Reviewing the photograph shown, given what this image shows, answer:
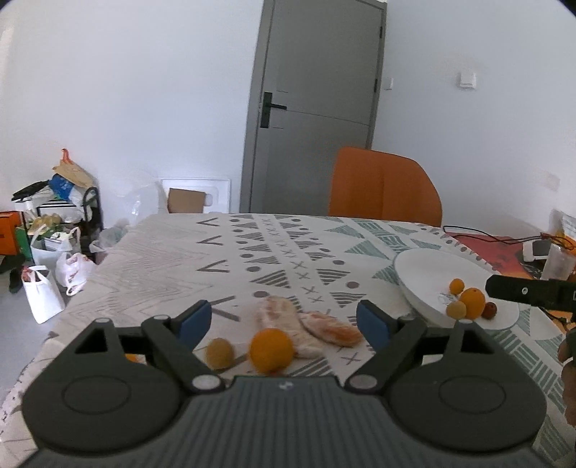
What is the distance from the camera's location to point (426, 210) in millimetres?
884

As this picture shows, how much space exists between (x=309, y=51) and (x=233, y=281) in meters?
1.71

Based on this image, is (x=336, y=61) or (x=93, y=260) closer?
(x=93, y=260)

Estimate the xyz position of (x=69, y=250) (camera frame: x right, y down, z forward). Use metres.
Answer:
(-1.213, 0.053, 1.136)

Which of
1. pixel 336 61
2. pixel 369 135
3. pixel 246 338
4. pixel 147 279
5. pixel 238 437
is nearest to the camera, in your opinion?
pixel 238 437

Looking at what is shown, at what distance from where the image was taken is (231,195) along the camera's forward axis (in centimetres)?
172.9

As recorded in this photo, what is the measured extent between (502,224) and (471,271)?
2.397 ft

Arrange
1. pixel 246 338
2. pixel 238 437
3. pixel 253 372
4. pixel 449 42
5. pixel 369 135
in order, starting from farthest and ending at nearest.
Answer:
pixel 369 135 > pixel 449 42 > pixel 246 338 > pixel 253 372 > pixel 238 437

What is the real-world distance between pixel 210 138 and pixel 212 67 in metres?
0.47

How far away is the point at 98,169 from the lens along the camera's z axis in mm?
1425

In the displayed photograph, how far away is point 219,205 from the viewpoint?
5.629 ft

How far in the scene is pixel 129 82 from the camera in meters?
1.25

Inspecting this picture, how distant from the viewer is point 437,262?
1.267 ft

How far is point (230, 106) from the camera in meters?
1.49

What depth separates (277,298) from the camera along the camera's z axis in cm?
28.4

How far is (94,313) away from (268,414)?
0.887 feet

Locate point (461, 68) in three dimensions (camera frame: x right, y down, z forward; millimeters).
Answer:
(852, -842, 888)

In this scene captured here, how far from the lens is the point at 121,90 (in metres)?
1.26

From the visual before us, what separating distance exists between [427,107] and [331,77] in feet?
2.24

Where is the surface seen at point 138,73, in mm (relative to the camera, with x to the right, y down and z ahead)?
(-924, -1045, 1243)

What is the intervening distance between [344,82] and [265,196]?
3.173ft

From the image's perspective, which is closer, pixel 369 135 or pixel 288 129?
pixel 288 129

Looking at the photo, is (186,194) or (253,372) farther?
(186,194)
